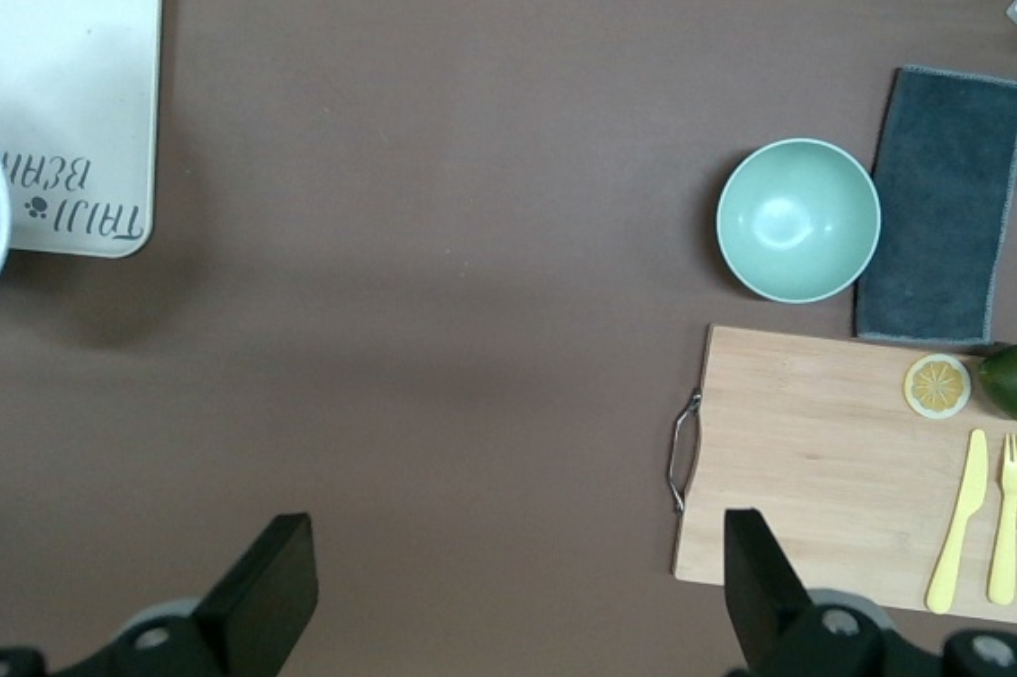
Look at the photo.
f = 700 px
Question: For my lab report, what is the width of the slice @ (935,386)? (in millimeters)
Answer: 58

